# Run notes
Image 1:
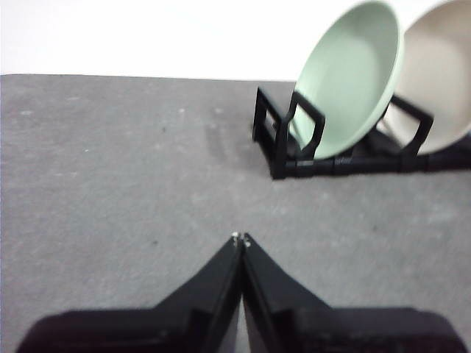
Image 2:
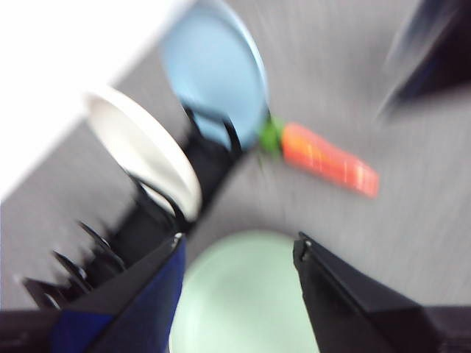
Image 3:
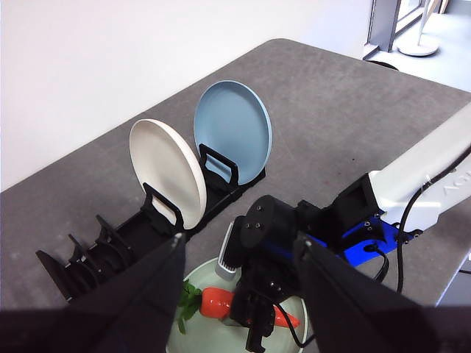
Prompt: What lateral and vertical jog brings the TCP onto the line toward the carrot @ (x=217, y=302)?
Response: left 3.3 centimetres, down 26.3 centimetres

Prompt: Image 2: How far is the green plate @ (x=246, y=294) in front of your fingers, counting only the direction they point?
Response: approx. 22.7 centimetres

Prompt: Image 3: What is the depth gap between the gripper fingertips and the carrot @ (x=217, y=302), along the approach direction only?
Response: approx. 26.9 centimetres

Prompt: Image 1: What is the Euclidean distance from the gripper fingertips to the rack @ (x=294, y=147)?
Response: approx. 30.9 centimetres

